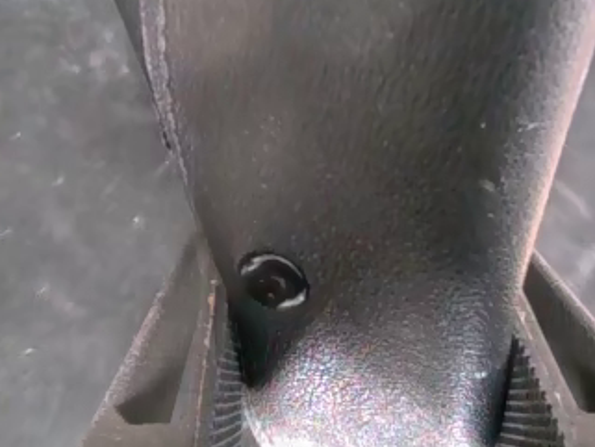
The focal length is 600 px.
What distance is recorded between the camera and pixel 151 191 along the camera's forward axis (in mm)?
170

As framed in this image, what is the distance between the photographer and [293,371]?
0.092 m

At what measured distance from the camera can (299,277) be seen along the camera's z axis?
0.082 meters

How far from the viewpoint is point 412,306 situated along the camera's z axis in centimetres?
8.0

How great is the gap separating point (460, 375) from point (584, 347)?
18mm

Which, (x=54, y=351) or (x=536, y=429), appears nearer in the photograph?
(x=536, y=429)

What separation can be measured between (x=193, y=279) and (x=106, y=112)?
0.076 meters

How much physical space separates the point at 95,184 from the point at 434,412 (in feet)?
0.376

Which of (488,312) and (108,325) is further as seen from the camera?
(108,325)

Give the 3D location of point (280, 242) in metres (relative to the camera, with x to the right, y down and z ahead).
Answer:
(-0.002, 0.003, 0.080)

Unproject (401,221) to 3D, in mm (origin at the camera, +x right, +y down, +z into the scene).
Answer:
(13, 0, 73)

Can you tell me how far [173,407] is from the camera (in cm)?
7.8

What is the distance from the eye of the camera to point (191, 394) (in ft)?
0.261

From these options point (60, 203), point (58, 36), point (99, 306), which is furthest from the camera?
point (99, 306)

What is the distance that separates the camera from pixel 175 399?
0.080m

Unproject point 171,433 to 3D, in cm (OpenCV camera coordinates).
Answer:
(-1.6, 2.6, 7.4)

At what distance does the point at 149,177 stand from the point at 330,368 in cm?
9.8

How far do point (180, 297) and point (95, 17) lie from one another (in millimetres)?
83

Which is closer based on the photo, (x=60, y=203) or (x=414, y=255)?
(x=414, y=255)

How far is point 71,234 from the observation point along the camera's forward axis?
17.1cm

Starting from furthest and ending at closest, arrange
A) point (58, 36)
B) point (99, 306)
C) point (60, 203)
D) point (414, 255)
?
point (99, 306) > point (60, 203) > point (58, 36) > point (414, 255)

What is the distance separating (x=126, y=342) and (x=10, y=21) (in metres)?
0.102

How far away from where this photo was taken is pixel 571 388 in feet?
0.268
